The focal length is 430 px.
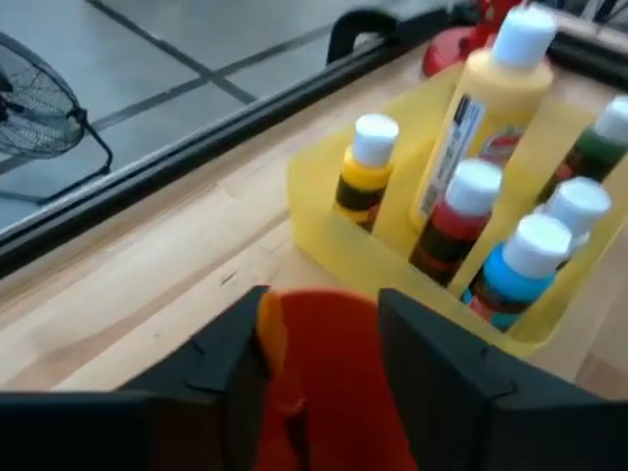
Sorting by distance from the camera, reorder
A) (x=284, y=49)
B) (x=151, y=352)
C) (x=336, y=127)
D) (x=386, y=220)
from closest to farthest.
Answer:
(x=151, y=352) < (x=386, y=220) < (x=336, y=127) < (x=284, y=49)

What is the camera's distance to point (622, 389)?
0.279 m

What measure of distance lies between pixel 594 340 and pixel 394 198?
0.176m

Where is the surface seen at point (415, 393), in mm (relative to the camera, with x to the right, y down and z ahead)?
(19, 30, 81)

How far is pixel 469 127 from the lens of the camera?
267mm

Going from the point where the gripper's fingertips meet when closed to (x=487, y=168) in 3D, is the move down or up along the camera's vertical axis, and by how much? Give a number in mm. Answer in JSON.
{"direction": "up", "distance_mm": 58}

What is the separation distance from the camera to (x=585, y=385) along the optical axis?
0.277m

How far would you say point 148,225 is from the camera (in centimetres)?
32.4

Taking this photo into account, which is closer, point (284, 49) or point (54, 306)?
point (54, 306)

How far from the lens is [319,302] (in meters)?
0.149

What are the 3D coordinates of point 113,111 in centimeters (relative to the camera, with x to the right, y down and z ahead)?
(-89.5, -55.1, 182.8)

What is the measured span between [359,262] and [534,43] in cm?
15.4

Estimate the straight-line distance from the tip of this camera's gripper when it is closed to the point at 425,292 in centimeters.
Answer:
14.4

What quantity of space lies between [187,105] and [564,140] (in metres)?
1.804

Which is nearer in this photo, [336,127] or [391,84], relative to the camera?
[336,127]

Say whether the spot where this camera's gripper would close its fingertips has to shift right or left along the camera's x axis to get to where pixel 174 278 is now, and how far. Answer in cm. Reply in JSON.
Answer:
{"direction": "left", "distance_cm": 10.2}

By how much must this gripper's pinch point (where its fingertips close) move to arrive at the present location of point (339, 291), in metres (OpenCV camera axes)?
(0.006, -0.001, 0.038)

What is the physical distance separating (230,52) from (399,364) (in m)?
2.455

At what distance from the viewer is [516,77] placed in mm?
243

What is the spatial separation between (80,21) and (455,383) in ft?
9.675

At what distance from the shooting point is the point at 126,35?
229.5 cm

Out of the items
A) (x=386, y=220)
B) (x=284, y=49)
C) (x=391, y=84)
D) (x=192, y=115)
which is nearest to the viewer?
(x=386, y=220)

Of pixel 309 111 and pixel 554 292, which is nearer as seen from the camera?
pixel 554 292

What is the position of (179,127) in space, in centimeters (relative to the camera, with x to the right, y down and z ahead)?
(-58.1, -46.6, 179.7)

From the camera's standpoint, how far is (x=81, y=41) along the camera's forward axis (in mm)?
2214

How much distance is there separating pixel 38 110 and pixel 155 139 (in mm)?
494

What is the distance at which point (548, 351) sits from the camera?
291mm
